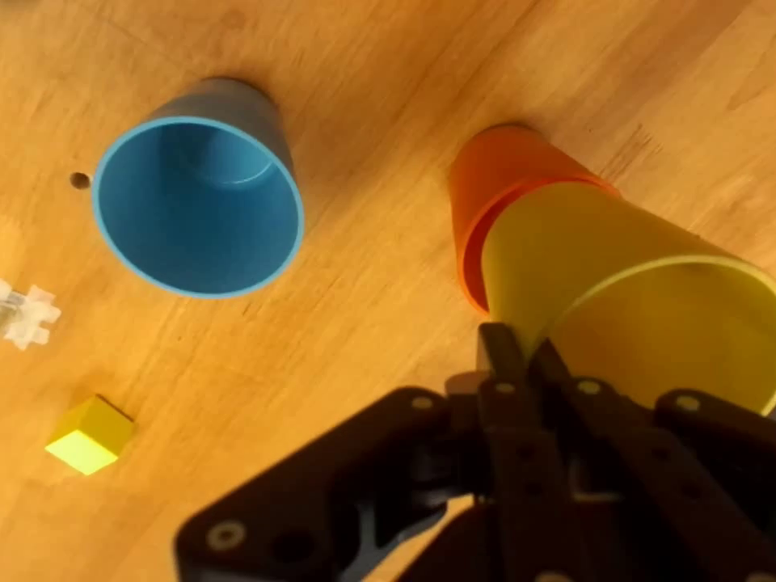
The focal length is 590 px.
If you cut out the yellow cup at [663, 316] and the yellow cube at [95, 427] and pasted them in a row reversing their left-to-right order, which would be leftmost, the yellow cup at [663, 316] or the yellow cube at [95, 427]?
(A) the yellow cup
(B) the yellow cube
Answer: A
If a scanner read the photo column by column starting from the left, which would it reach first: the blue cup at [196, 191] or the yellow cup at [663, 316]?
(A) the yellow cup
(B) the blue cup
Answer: B
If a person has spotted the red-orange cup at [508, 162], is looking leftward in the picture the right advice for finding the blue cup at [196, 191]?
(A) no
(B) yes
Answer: B
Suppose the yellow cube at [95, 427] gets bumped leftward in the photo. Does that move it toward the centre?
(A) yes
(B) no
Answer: B
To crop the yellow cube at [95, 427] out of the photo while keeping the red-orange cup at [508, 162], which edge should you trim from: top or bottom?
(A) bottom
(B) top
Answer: A
